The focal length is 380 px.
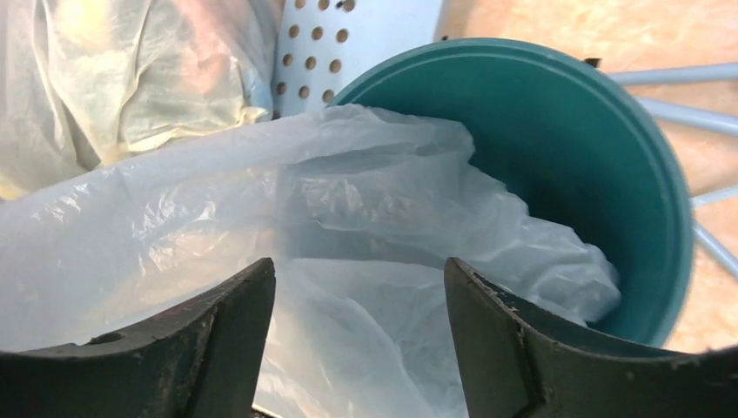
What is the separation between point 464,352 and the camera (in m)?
0.118

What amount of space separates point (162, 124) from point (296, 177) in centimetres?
31.6

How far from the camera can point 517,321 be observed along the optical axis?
0.084 meters

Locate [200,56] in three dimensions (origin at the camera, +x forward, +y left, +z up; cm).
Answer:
(41.2, 18.6, 17.1)

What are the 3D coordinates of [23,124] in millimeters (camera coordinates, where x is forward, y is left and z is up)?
(457, 425, 106)

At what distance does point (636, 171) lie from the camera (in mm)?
227

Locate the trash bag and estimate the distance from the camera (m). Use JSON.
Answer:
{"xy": [365, 200], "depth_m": 0.236}

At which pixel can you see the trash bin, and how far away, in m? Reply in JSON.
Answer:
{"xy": [601, 183], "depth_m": 0.273}

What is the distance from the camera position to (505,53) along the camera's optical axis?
24.2 centimetres

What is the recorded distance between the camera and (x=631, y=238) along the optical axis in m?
0.245

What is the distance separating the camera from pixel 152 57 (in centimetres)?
41.0

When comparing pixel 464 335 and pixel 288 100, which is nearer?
pixel 464 335

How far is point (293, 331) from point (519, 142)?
0.240m

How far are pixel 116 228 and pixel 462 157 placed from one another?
243 mm

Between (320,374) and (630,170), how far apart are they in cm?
22.5

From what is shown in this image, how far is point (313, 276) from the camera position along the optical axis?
0.721 ft

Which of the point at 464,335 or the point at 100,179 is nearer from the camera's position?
the point at 464,335

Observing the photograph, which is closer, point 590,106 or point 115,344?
point 115,344

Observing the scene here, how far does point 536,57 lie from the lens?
0.234 metres
